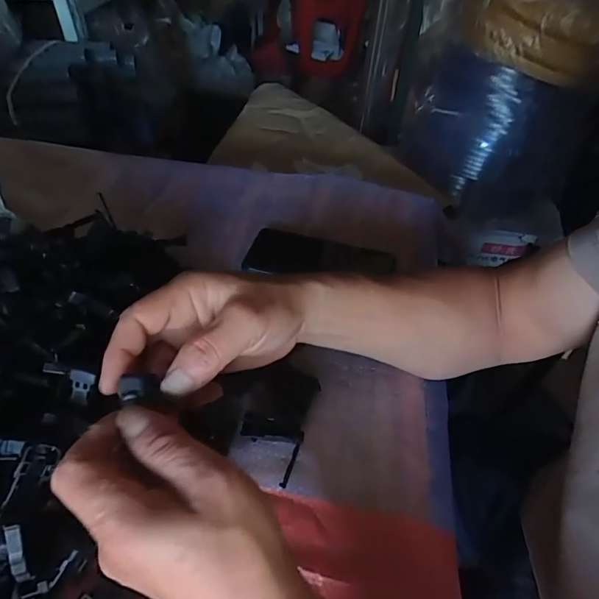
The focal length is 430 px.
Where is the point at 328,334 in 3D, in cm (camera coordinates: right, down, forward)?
(2.2, 2.6, 31.7)

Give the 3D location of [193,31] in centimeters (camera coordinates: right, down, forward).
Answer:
(-38.4, -96.8, 154.4)

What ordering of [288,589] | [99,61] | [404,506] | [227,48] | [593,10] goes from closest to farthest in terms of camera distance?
[288,589]
[404,506]
[593,10]
[99,61]
[227,48]

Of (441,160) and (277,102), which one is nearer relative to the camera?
(441,160)

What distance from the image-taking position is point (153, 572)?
17.9cm

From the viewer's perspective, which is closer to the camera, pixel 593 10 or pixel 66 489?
pixel 66 489

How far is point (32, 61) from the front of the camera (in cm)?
80.2

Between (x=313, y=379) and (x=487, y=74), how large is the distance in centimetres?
74.4

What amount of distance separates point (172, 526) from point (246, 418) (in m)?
0.161

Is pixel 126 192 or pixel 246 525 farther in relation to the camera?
pixel 126 192

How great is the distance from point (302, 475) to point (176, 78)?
118.1cm

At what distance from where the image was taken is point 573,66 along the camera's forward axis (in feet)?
2.318

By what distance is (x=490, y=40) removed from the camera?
2.534ft

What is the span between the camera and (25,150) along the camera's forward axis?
0.588 metres

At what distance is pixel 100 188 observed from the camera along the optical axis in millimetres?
544

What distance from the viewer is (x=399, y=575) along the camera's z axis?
284 millimetres

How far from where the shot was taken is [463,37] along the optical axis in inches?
33.31

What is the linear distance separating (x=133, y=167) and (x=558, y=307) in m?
0.535

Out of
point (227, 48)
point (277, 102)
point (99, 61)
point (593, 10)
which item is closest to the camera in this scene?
point (593, 10)

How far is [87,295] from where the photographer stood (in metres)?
0.335

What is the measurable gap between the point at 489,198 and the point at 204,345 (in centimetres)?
89.1

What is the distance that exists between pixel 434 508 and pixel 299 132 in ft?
3.258

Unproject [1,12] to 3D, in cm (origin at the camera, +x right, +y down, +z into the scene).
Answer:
(-55.8, -53.9, 80.3)
